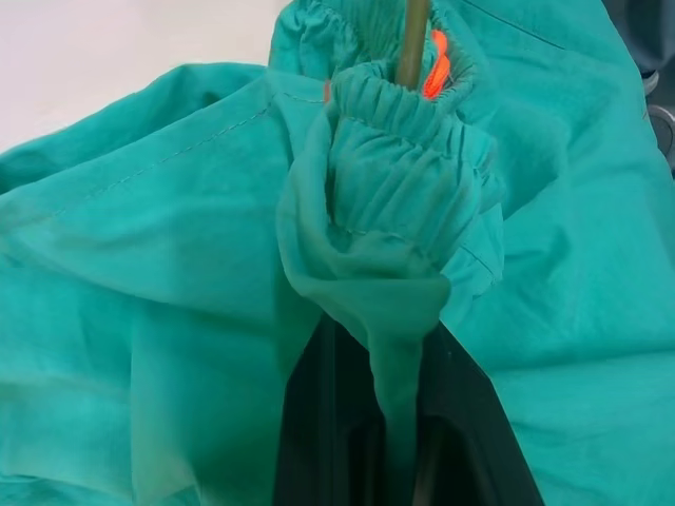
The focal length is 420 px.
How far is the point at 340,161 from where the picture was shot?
0.08 meters

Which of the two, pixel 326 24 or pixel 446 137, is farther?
pixel 326 24

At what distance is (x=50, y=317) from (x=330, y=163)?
8.3 centimetres

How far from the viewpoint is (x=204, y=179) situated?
107 millimetres

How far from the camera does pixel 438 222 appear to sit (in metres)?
0.07

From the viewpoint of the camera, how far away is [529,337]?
107 mm

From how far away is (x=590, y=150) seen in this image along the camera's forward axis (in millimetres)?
130

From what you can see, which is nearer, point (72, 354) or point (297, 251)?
point (297, 251)

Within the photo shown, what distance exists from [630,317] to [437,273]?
0.08 meters

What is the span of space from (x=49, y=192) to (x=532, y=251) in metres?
0.13

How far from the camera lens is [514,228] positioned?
114 millimetres

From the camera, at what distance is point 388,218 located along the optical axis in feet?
0.24

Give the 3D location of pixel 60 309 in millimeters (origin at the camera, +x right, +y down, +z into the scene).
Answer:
(-70, 14, 104)

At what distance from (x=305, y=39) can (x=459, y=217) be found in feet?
0.25

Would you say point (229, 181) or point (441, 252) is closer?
point (441, 252)

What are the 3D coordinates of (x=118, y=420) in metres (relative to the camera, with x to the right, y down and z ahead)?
(-0.054, 0.041, 0.101)

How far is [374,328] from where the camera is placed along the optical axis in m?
0.06

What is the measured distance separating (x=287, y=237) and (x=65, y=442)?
0.271 feet

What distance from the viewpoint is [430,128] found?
77 mm

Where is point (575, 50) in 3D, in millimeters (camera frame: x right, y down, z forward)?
(83, -72, 143)

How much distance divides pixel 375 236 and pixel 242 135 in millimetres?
59
